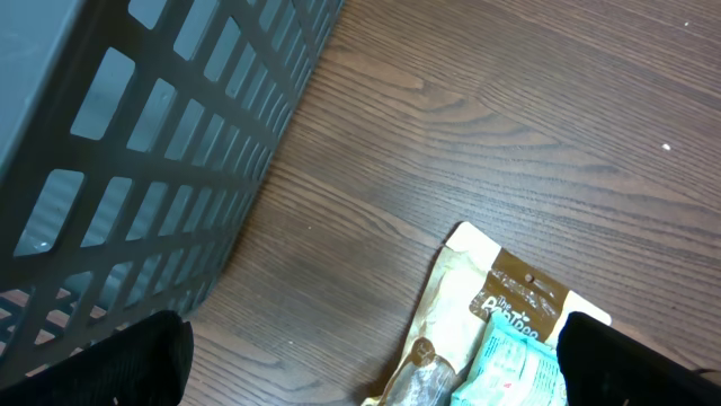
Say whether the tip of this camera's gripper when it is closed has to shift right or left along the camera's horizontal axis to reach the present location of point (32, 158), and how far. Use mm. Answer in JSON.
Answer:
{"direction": "left", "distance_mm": 85}

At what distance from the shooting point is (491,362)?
0.282 meters

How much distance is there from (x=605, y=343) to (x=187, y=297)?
258mm

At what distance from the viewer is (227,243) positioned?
11.81 inches

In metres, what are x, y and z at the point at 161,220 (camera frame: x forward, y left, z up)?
(0.176, 0.097, -0.008)

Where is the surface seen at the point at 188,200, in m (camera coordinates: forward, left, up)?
(0.194, 0.092, 0.002)

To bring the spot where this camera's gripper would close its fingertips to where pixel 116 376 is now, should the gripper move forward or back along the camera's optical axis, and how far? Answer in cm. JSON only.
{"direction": "back", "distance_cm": 2.6}

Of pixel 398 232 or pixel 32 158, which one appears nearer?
pixel 32 158

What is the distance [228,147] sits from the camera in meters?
0.214

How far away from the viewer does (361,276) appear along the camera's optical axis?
329 mm

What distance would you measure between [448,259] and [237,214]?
18.0cm

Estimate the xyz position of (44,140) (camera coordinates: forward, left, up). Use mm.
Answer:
(95, 83, 17)

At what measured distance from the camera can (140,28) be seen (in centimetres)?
10.9

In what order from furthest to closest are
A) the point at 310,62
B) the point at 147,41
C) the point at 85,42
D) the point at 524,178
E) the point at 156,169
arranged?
the point at 524,178 → the point at 310,62 → the point at 156,169 → the point at 147,41 → the point at 85,42

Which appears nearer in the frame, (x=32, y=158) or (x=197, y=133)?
(x=32, y=158)

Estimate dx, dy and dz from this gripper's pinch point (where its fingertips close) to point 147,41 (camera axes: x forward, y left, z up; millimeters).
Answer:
(19, 67, 85)

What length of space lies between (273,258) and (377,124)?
0.155m

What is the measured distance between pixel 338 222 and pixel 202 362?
0.180 m

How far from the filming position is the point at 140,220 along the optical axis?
0.158 metres

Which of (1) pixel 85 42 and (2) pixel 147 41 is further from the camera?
(2) pixel 147 41

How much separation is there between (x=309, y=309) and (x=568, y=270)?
0.231 metres

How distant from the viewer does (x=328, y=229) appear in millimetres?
332

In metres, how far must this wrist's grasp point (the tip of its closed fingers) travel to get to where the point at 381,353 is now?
0.251

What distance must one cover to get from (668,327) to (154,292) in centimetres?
39.8

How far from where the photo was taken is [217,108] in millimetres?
179

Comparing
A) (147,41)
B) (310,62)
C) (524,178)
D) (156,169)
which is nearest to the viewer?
(147,41)

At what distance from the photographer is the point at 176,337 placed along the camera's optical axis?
0.090 meters
